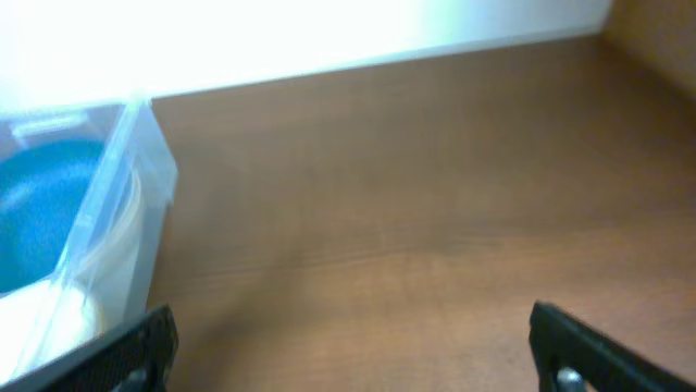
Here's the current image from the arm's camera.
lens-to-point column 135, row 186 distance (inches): 15
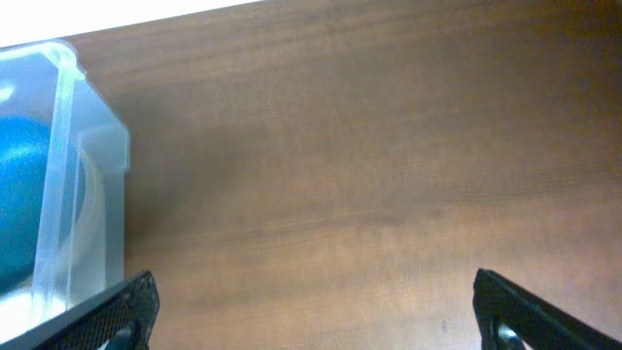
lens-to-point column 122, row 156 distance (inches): 17
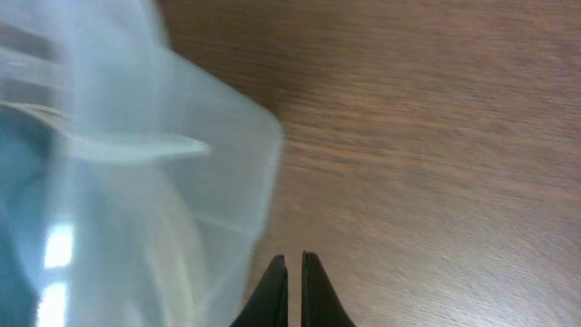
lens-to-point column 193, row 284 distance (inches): 7
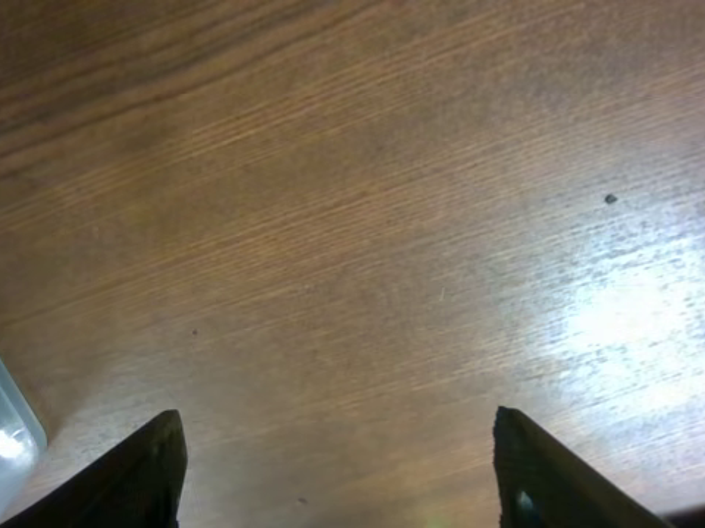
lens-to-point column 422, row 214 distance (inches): 9
